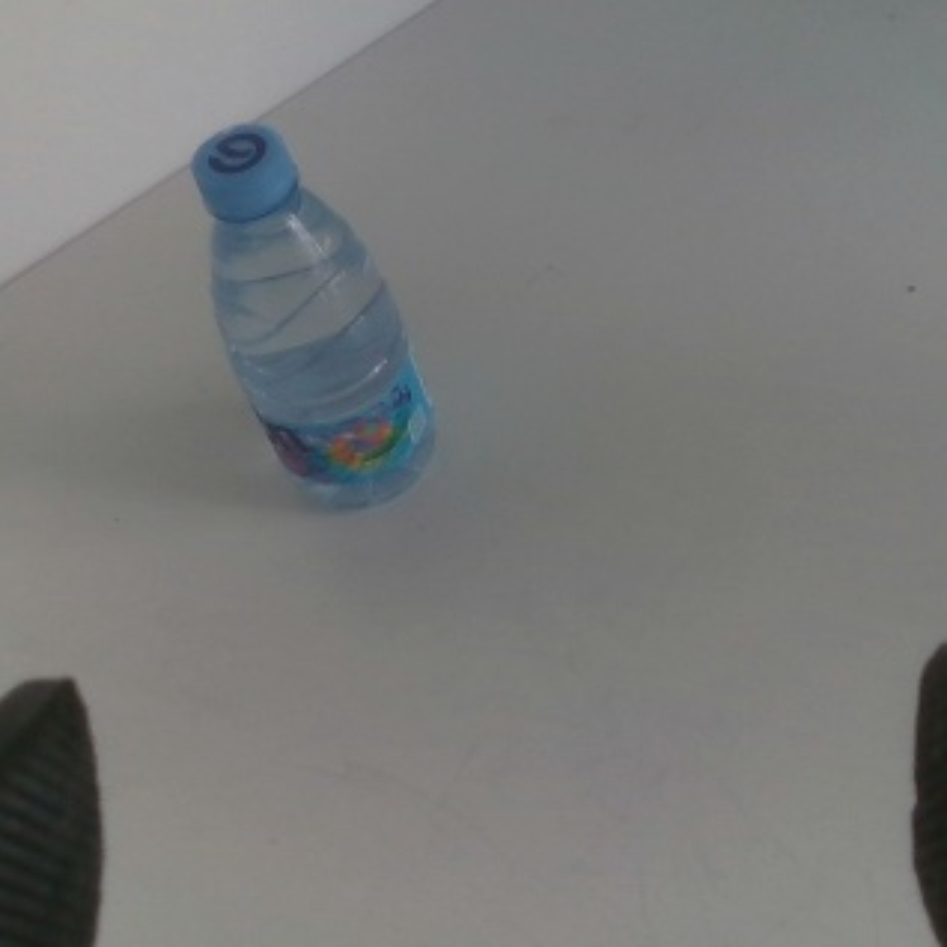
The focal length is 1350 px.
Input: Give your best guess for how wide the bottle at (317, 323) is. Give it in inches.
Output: 2.4
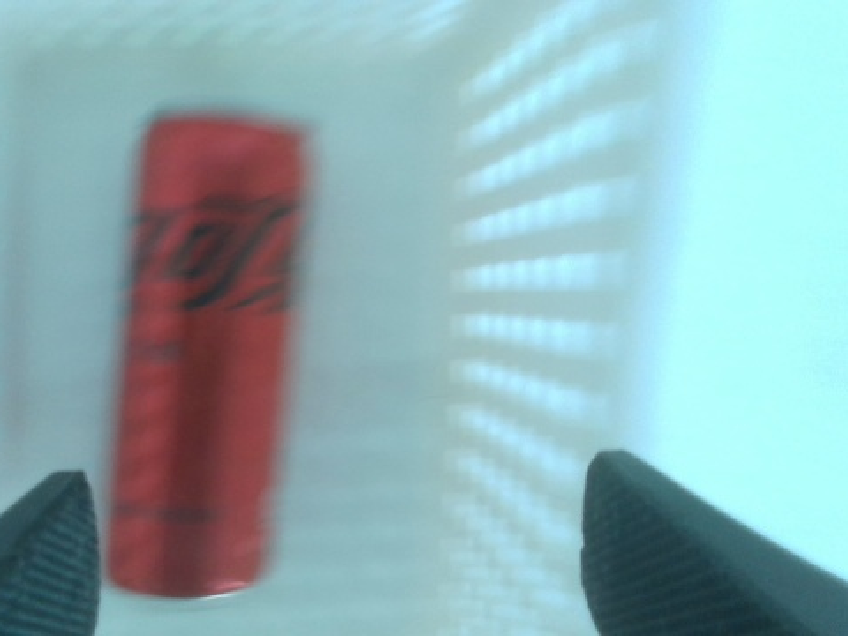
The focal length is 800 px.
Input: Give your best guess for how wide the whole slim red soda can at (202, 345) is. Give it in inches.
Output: 1.8
